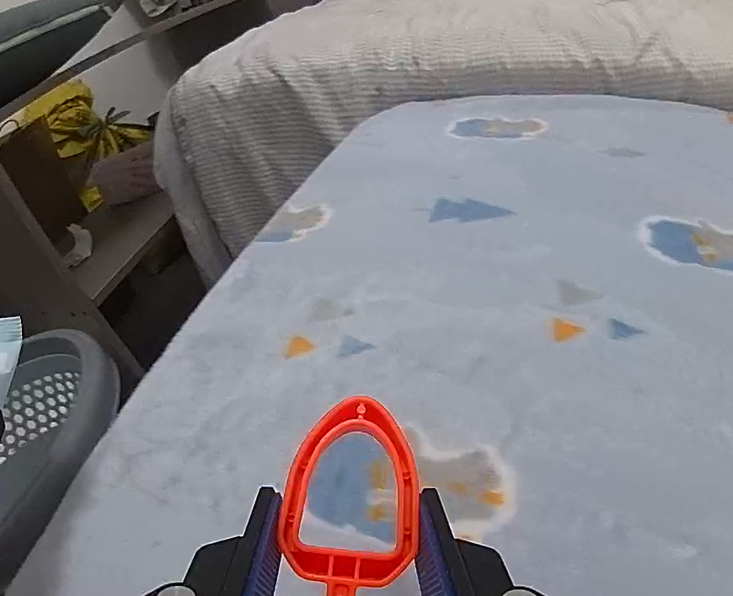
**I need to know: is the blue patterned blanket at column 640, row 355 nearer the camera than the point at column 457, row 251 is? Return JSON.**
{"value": true}

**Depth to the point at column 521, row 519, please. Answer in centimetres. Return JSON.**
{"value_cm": 16.8}

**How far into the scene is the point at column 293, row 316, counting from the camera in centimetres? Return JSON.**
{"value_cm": 28.9}

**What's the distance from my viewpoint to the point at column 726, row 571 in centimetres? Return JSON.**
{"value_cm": 12.8}

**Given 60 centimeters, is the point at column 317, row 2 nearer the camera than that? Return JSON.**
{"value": false}

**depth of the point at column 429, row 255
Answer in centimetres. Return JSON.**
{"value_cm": 30.3}

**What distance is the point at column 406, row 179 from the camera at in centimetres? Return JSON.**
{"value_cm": 38.6}

